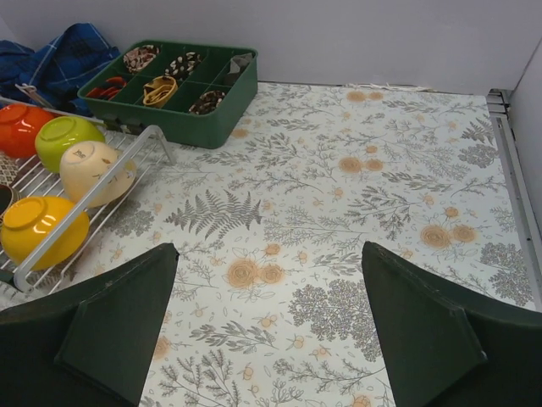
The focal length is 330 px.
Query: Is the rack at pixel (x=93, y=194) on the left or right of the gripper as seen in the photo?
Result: Left, that's it.
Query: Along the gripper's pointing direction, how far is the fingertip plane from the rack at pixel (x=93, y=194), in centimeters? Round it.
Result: It's 22 centimeters.
